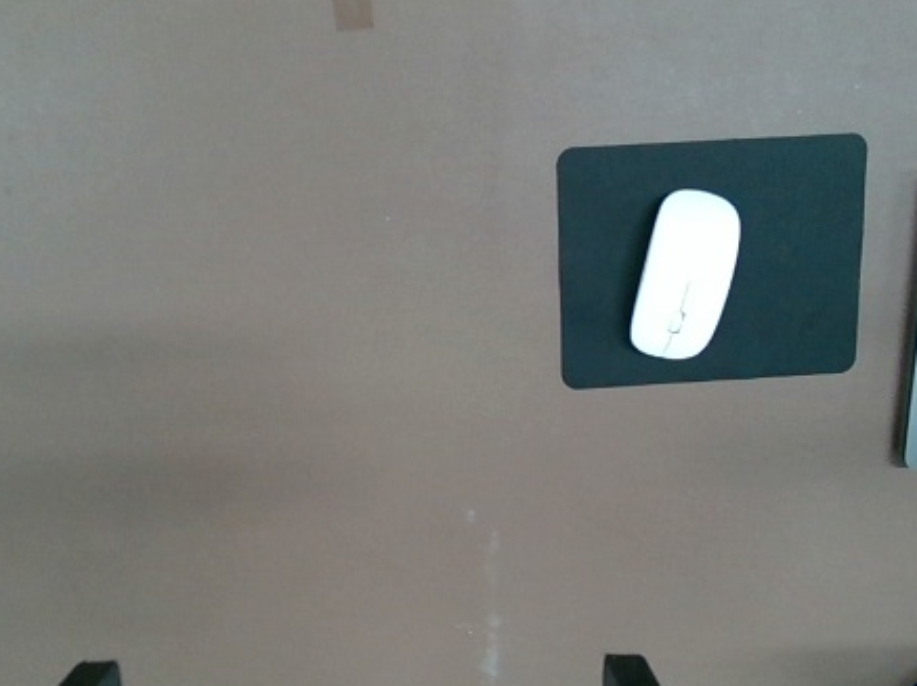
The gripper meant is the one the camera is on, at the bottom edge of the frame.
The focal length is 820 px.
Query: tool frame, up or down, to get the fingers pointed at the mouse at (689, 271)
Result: up
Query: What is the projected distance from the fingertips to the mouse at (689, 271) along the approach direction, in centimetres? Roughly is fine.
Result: about 37cm
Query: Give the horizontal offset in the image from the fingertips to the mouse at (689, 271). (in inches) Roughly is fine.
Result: right: 7in
